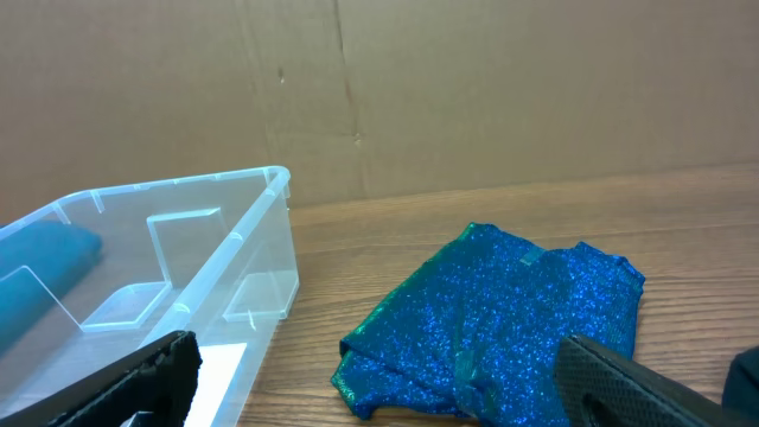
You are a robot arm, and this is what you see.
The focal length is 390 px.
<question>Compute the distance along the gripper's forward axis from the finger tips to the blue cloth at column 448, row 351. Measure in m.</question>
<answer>0.145 m</answer>
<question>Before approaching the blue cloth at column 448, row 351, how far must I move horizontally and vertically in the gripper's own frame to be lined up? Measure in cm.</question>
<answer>right 5.3 cm, down 14.2 cm</answer>
